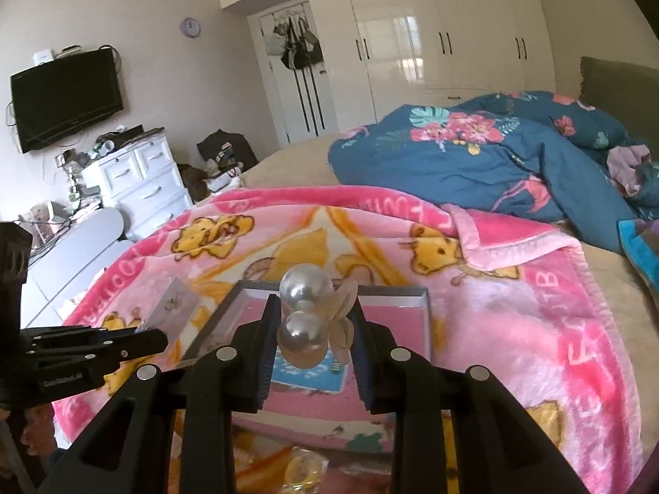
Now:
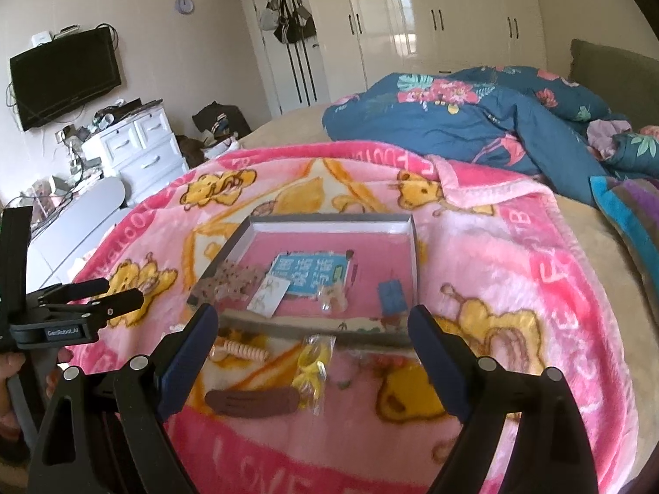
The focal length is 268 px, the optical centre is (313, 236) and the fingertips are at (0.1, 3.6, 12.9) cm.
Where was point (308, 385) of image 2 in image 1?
out of view
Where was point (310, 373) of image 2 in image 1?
[298, 490]
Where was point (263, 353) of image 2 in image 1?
[248, 456]
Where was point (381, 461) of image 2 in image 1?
out of view
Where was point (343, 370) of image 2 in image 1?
[335, 486]
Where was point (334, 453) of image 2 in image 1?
out of view
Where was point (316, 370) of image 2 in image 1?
[304, 487]
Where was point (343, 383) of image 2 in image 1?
out of view
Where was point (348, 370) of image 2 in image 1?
[341, 486]
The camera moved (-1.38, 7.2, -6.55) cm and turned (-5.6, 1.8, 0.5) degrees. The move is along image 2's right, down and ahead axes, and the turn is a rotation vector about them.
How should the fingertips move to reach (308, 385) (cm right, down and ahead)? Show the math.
Match in image 1: out of view, so can't triangulate
Estimated depth: about 23.9 cm
Right of the camera: about -0.5 cm
Down from the camera: about 14.8 cm
From the fingertips = (right, down, depth) - fingertips = (-0.5, 14.8, 23.9) - (0.1, 3.6, 12.9) = (-0.6, 11.2, 11.0) cm
Between the fingers? no
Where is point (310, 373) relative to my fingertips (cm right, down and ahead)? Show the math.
Match in image 1: (298, 490)
Lens distortion: too large to triangulate
Estimated depth: about 24.4 cm
Right of the camera: about -0.3 cm
Down from the camera: about 13.8 cm
From the fingertips = (right, down, depth) - fingertips = (-0.3, 13.8, 24.4) - (0.1, 3.6, 12.9) = (-0.4, 10.2, 11.5) cm
Between the fingers? no
